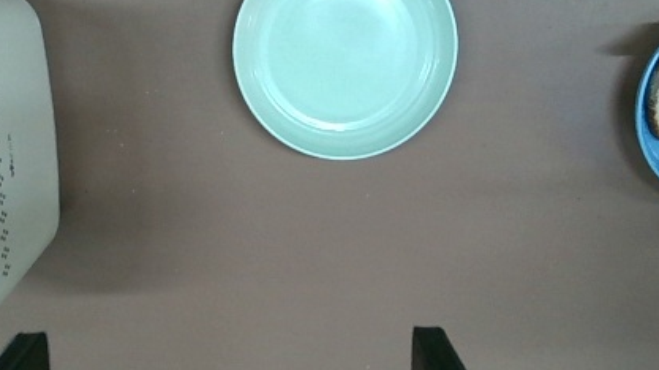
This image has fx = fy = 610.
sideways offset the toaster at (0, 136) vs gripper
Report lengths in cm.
Left by 17.9 centimetres
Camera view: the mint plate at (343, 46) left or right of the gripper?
Right
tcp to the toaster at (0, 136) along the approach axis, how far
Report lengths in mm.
260 millimetres
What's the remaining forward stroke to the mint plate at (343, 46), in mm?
402 millimetres
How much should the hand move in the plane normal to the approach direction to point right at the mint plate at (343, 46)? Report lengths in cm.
Right by 7.3 centimetres; up by 8.6 centimetres
